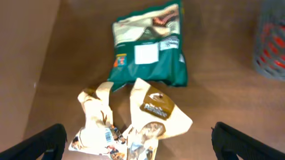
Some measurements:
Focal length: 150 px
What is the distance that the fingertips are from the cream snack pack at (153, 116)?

213 millimeters

